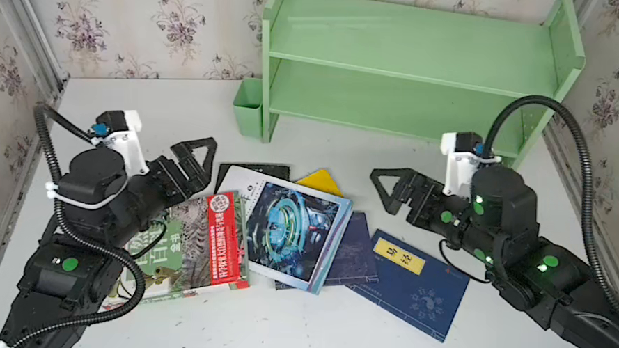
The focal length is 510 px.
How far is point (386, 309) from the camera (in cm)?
87.8
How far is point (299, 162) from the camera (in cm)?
107.1
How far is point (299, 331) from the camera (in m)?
0.856
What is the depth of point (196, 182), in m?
0.646
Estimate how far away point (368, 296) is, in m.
0.889
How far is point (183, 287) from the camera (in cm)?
85.4
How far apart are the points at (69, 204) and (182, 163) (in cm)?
15.1
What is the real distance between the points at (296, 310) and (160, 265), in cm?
24.8
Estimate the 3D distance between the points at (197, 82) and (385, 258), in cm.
61.9
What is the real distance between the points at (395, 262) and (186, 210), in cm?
39.4
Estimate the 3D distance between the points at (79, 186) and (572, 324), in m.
0.524
